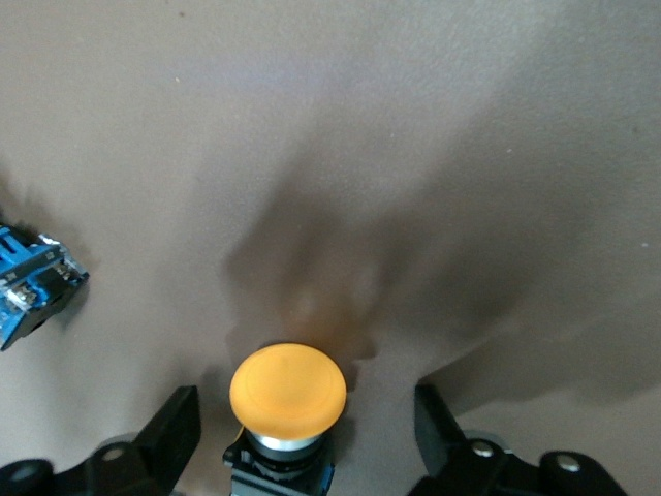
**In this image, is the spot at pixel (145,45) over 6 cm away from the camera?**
yes

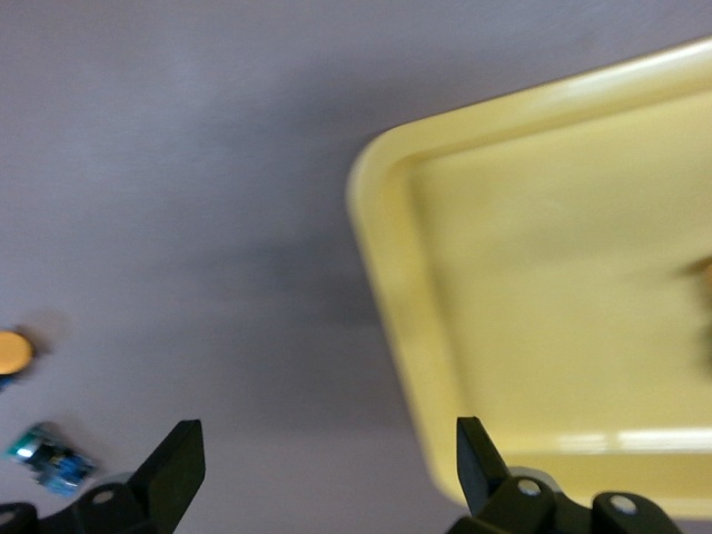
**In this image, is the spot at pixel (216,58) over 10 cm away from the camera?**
yes

